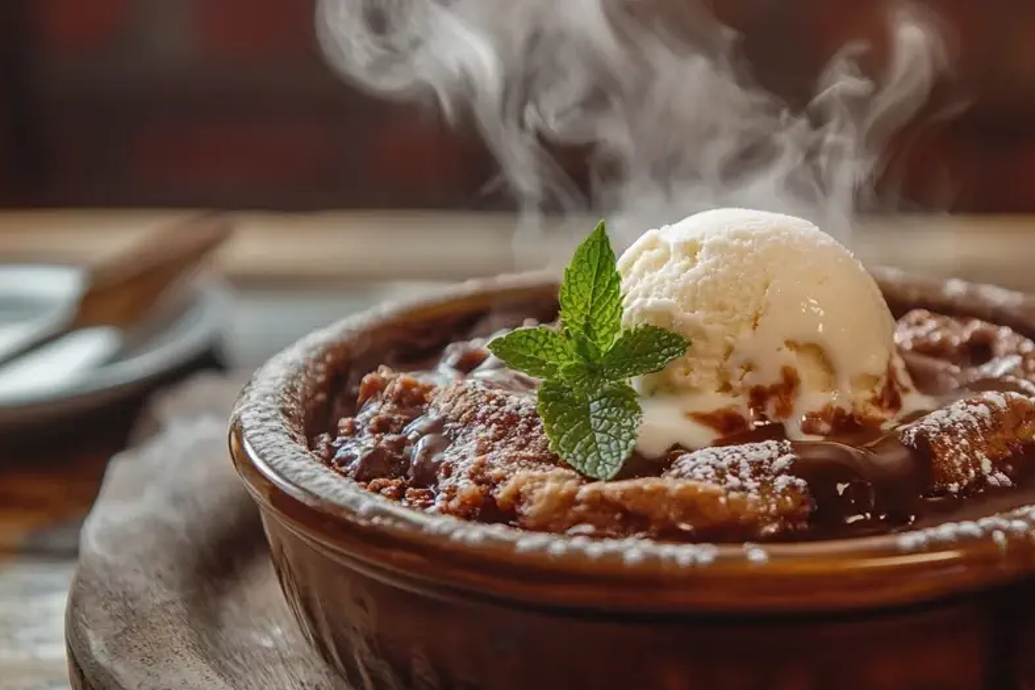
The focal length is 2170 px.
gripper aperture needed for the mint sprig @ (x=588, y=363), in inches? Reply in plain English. The mint sprig @ (x=588, y=363) measures 1.4 inches across.
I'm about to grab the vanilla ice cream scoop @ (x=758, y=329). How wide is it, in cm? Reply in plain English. The real width of the vanilla ice cream scoop @ (x=758, y=329) is roughly 5.8 centimetres.
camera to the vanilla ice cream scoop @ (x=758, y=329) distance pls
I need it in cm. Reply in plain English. The range from the camera to the vanilla ice cream scoop @ (x=758, y=329) is 40.1 centimetres.
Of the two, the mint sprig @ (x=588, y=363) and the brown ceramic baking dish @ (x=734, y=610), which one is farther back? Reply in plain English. In terms of distance to the camera, between the mint sprig @ (x=588, y=363) and the brown ceramic baking dish @ (x=734, y=610) the larger belongs to the mint sprig.
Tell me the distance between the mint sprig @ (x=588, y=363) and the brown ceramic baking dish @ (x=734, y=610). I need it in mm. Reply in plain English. The Euclidean distance from the mint sprig @ (x=588, y=363) to the brown ceramic baking dish @ (x=734, y=610) measures 83 millimetres.
